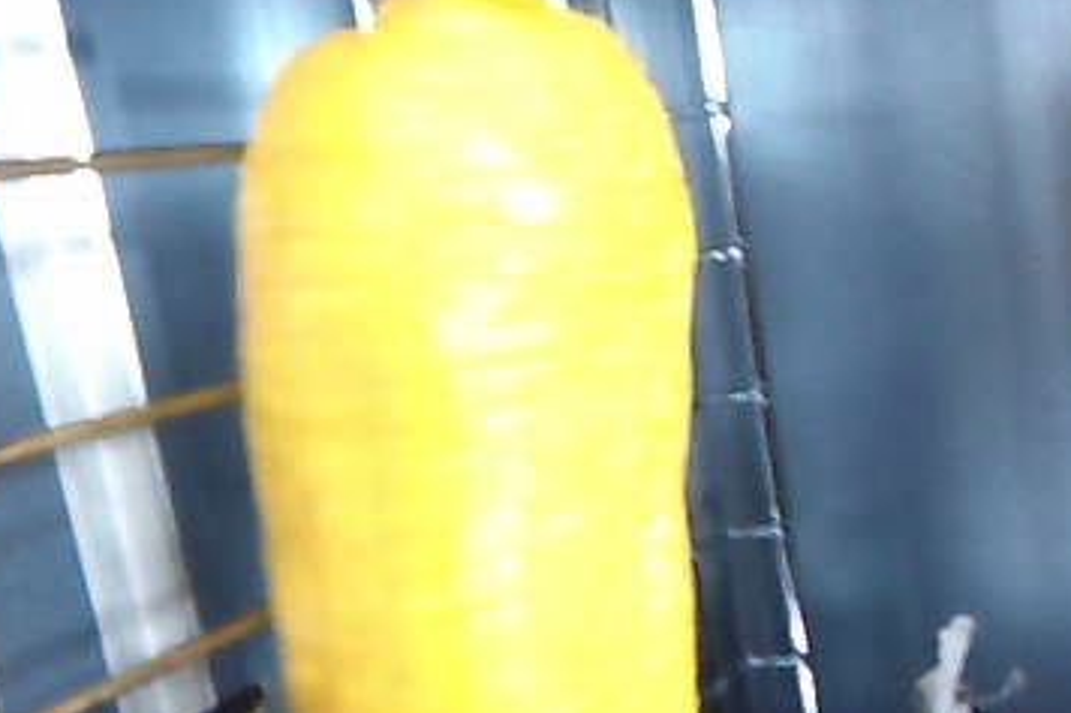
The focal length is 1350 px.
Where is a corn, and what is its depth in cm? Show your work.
Location: (479, 591)
Endpoints: (268, 578), (693, 574)
Size in the image = √((693 - 268)² + (578 - 574)²) = 425 px
Real size ≈ 4.3 cm
Depth = focal length × real size / size in the image = 1350 × 4.3 / 425 = 13.7 cm
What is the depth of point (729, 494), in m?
0.28
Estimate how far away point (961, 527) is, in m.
0.27
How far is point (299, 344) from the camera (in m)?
0.12
